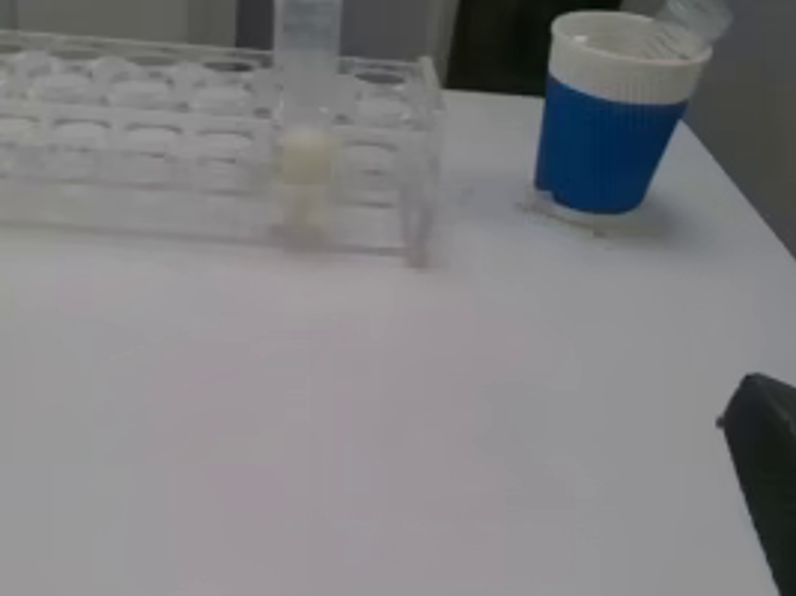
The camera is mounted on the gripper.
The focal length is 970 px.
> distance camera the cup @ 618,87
0.456 m
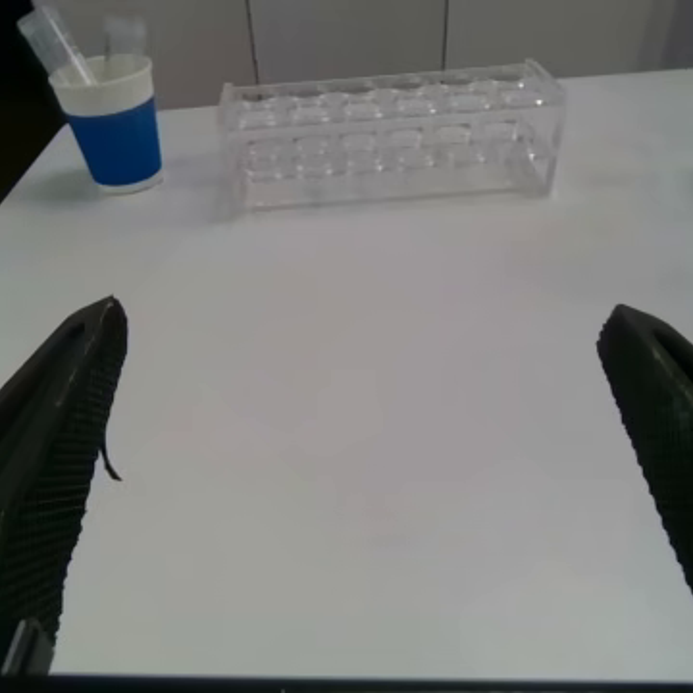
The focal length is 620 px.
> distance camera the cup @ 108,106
0.459 m
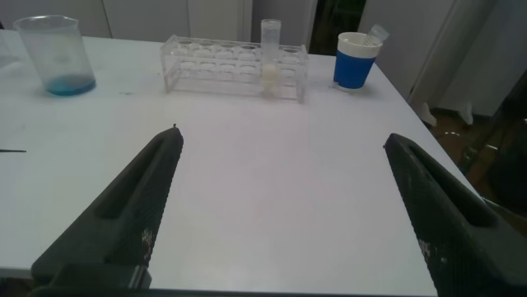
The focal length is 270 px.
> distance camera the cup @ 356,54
0.455 m
